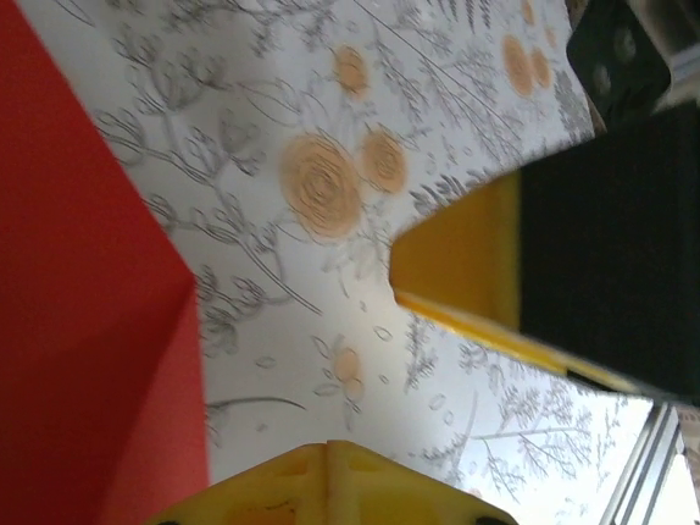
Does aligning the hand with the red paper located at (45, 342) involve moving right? no
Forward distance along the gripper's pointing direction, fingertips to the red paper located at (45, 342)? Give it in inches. about 0.7 in
